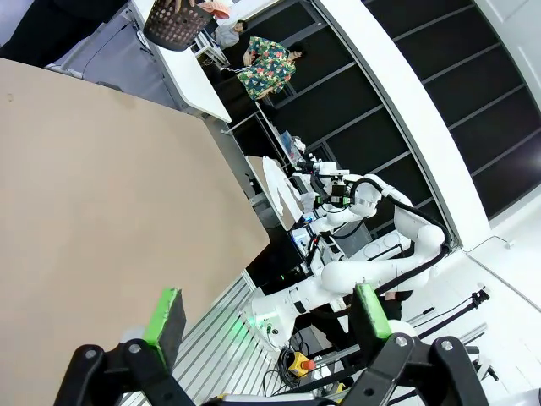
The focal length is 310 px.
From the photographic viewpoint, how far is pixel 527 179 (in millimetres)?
3802

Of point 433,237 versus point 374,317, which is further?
point 433,237

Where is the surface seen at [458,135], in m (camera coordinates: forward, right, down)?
(4.042, 2.936, -1.121)

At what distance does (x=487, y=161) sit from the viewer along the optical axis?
397.0 cm

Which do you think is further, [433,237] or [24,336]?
[433,237]

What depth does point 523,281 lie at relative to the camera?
8.246 feet

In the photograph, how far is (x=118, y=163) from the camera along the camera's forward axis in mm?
585

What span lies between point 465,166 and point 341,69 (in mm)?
2514

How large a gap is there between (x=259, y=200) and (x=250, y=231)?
117.2 centimetres

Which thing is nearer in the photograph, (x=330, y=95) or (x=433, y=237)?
(x=433, y=237)

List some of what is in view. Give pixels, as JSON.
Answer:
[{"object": "perforated wall", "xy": [173, 20]}, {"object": "salmon-pink terry towel", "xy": [218, 8]}]

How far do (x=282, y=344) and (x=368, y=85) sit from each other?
4502mm

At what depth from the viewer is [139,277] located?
487mm

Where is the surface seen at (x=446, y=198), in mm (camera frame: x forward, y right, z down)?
(4277, 2793, -152)

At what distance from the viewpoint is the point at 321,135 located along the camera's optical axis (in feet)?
15.764

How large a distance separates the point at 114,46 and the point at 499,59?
556.1 centimetres

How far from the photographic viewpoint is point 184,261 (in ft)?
2.086

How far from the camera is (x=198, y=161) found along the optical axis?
3.235 ft
